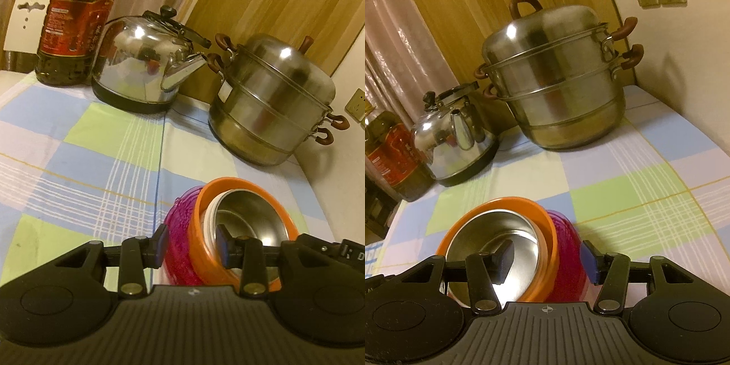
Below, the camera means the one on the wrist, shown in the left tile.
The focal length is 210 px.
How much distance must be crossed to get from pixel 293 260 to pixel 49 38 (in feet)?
1.744

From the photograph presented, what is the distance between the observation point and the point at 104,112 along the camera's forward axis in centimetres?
40.7

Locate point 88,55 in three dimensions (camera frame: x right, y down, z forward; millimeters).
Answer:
(-227, -294, 389)

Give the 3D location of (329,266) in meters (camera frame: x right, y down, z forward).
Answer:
(0.056, 0.033, 0.061)

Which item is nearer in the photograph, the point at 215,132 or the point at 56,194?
the point at 56,194

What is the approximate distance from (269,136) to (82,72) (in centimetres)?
46.5

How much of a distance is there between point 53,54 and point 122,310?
50.5cm

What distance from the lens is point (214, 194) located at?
0.229 m

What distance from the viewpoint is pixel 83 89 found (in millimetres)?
431

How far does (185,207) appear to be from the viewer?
0.252 metres

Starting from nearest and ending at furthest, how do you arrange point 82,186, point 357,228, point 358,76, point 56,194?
point 56,194
point 82,186
point 357,228
point 358,76

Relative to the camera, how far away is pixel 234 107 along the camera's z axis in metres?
0.428

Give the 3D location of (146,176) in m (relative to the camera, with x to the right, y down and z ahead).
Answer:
(-0.061, -0.010, 0.345)

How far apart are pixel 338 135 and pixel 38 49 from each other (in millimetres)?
851

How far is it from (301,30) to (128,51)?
514 millimetres

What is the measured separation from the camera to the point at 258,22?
0.432m

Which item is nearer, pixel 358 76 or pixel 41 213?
pixel 41 213

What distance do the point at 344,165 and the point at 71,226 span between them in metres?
0.650

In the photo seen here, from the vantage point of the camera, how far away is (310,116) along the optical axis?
1.237ft

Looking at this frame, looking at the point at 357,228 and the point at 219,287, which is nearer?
the point at 219,287

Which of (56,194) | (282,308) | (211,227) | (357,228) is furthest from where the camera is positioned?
(357,228)

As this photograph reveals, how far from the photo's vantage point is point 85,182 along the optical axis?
0.285m

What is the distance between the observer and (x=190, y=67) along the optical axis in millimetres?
354
